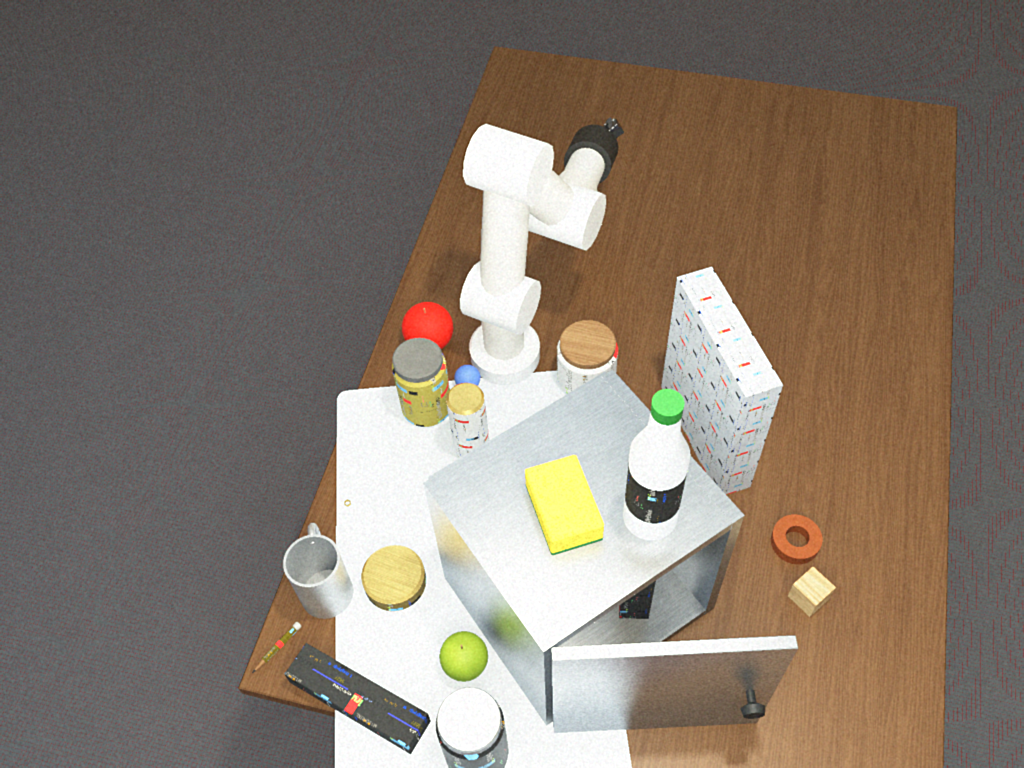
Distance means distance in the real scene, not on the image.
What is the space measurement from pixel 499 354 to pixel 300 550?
16.57 inches

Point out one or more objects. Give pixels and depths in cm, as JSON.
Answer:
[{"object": "pencil", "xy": [278, 645], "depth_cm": 135.8}, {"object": "jar", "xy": [585, 353], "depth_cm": 149.4}]

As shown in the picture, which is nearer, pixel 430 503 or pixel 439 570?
pixel 430 503

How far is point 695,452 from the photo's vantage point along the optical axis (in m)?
1.504

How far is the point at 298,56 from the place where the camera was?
10.277ft

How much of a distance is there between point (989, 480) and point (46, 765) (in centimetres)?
201.4

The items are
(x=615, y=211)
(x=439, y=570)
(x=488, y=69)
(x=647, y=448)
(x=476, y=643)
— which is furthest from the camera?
(x=488, y=69)

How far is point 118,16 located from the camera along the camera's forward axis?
10.750 feet

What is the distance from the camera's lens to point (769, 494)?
146.4 cm

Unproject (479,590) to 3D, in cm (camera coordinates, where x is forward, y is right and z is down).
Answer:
(121.7, -3.8, 24.3)

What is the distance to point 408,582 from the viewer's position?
1.370m

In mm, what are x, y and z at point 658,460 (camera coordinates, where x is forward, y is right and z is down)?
(1006, 142, 74)

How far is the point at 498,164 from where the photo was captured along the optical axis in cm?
129.4

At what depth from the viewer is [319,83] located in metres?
3.059

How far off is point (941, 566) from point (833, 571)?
0.476 feet

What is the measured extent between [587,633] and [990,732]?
3.482 feet

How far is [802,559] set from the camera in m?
1.390

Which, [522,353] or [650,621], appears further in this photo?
[522,353]
